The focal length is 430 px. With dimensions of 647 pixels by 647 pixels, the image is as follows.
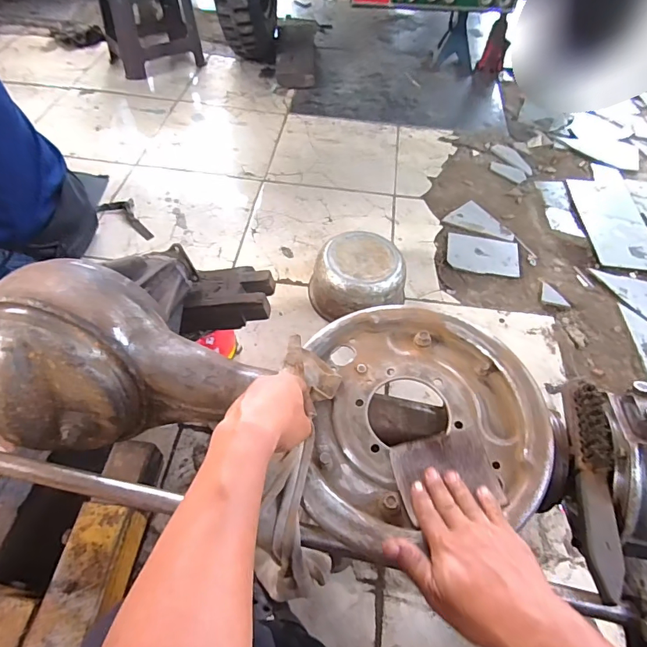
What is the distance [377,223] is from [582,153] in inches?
31.78

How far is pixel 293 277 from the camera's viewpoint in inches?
42.84

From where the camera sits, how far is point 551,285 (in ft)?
3.64

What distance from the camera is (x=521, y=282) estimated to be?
3.659 ft

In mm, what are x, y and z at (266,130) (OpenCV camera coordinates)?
(-193, -652, 1460)

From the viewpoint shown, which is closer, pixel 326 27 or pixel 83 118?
pixel 83 118

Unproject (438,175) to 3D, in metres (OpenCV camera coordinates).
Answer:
(0.359, -0.462, 1.352)

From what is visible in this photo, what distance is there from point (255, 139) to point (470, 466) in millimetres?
1292

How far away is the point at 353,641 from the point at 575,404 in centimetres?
48.5

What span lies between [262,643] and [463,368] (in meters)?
0.35

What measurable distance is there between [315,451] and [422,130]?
52.53 inches

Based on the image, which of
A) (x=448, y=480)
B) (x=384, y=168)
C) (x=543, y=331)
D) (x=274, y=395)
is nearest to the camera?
(x=274, y=395)

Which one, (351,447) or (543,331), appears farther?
(543,331)

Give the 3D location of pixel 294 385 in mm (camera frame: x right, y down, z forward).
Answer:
(-29, 60, 422)

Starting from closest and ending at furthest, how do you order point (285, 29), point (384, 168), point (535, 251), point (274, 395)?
point (274, 395), point (535, 251), point (384, 168), point (285, 29)

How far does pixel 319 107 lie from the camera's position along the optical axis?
1.55 metres

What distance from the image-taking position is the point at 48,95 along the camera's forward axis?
4.833 ft

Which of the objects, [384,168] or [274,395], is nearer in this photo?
[274,395]

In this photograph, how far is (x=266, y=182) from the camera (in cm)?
130.7

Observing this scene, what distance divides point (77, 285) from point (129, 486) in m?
0.24

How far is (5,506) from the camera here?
0.60 m

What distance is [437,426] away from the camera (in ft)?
1.71

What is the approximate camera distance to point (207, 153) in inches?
54.11
